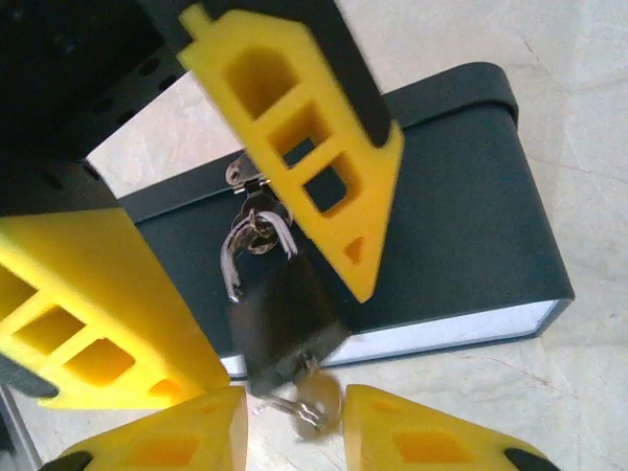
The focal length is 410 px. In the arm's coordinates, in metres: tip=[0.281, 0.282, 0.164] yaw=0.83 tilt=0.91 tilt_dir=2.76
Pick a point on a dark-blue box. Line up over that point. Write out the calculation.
Dark-blue box: pixel (450, 209)
Spot straight below the gripper: (318, 408)
Error right in the picture ≈ 0.039 m
Error up in the picture ≈ 0.053 m
Picture right, in the arm's axes = (cos(yaw), sin(yaw)) = (cos(0.83), sin(0.83)) = (0.675, 0.738)
Picture up, in the arm's axes = (-sin(yaw), cos(yaw)) = (-0.738, 0.675)
Move = error right * picture right + error up * picture up = 0.039 * (0.675, 0.738) + 0.053 * (-0.738, 0.675) = (-0.013, 0.065) m
New position = tip + move = (0.281, 0.282) + (-0.013, 0.065) = (0.268, 0.347) m
Distance to move = sqrt((-0.013)^2 + 0.065^2) = 0.066 m
Lined up to begin with (within 0.02 m)? 0.066 >= 0.02, so no
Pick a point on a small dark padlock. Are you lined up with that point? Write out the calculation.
Small dark padlock: pixel (283, 314)
Spot straight below the gripper: (318, 408)
Error right in the picture ≈ -0.005 m
Error up in the picture ≈ 0.024 m
Picture right, in the arm's axes = (cos(yaw), sin(yaw)) = (cos(0.83), sin(0.83)) = (0.675, 0.738)
Picture up, in the arm's axes = (-sin(yaw), cos(yaw)) = (-0.738, 0.675)
Move = error right * picture right + error up * picture up = -0.005 * (0.675, 0.738) + 0.024 * (-0.738, 0.675) = (-0.021, 0.013) m
New position = tip + move = (0.281, 0.282) + (-0.021, 0.013) = (0.260, 0.295) m
Distance to move = sqrt((-0.021)^2 + 0.013^2) = 0.025 m
Lined up (within 0.02 m)? 0.025 >= 0.02, so no
